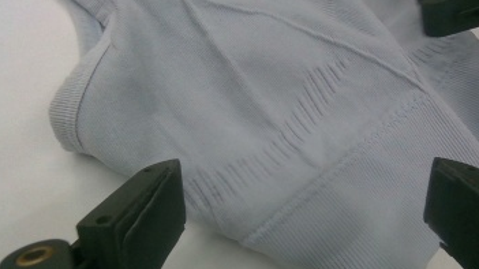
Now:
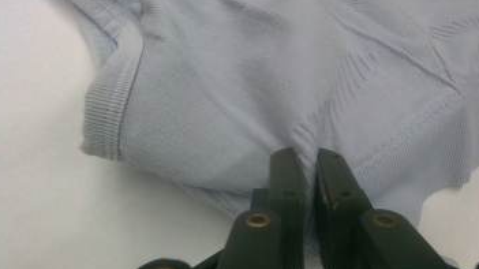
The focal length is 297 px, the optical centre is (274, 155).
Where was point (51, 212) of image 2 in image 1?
[52, 192]
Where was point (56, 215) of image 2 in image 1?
[57, 195]
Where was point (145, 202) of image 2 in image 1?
hidden
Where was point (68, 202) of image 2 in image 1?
[68, 184]
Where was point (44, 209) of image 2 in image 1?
[46, 190]
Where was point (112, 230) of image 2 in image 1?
hidden
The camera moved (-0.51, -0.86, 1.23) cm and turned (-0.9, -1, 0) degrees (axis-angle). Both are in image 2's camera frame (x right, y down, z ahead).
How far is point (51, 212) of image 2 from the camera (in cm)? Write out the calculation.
Match in image 1: (52, 192)
Lens distortion: small
With the camera's turn undone = (52, 192) rotated by (0.9, 1, 0) degrees = (60, 187)
Parallax in y = 187 − 212 = -25 px
Pixels from centre = 187 − 155 = 32 px
Depth = (focal length × move down − pixels from centre × move ahead) / parallax = (297 × (-0.86) − 32 × 1.23) / (-25) = (-255.42 − 39.36) / (-25) = -294.78 / (-25) = 11.8 cm
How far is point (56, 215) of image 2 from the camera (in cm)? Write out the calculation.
Match in image 1: (57, 195)
Lens distortion: small
With the camera's turn undone = (57, 195) rotated by (0.9, 1, 0) degrees = (65, 190)
Parallax in y = 190 − 215 = -25 px
Pixels from centre = 190 − 155 = 35 px
Depth = (focal length × move down − pixels from centre × move ahead) / parallax = (297 × (-0.86) − 35 × 1.23) / (-25) = (-255.42 − 43.05) / (-25) = -298.47 / (-25) = 11.9 cm
